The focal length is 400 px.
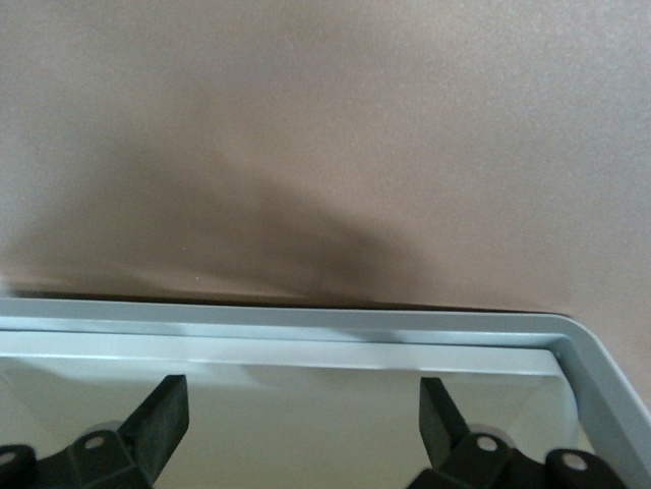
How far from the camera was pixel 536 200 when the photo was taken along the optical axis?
0.138 meters

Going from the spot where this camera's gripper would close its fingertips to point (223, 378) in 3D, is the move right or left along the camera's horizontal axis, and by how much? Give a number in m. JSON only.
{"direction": "left", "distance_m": 0.036}

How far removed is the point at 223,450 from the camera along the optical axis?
0.740 feet

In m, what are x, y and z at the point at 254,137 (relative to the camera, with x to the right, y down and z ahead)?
(-0.024, -0.037, 0.129)

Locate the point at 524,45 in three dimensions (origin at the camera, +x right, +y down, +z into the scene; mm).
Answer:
(54, -56, 108)

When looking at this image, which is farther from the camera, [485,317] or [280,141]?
[485,317]

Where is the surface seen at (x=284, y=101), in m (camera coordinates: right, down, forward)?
(-0.014, -0.046, 0.122)

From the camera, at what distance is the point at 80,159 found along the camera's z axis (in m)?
0.138

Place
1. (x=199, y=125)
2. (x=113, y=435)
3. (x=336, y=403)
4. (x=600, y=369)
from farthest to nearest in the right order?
(x=336, y=403), (x=600, y=369), (x=199, y=125), (x=113, y=435)

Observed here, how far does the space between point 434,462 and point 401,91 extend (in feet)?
0.373

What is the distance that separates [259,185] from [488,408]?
145 millimetres

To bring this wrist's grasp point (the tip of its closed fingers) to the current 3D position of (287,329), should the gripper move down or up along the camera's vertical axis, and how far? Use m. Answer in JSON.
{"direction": "up", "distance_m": 0.029}

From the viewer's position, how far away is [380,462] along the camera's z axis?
231 mm

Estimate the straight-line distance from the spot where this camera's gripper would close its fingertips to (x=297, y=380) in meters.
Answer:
0.011

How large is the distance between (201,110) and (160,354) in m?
0.099

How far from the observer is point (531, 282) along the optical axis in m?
0.162

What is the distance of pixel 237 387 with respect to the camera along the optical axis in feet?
0.590

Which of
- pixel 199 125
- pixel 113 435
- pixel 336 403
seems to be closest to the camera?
pixel 113 435

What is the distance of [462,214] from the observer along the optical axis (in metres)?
0.143

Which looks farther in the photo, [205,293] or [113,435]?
[205,293]

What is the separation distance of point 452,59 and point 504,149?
1.35 inches

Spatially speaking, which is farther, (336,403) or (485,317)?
(336,403)

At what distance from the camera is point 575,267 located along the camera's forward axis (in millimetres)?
155

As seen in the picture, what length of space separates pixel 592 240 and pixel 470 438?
0.090 meters

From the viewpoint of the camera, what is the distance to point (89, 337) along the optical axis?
0.164m

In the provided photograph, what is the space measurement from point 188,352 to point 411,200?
0.108 metres

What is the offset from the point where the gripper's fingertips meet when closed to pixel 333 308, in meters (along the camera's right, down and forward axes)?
(0.012, -0.035, 0.015)
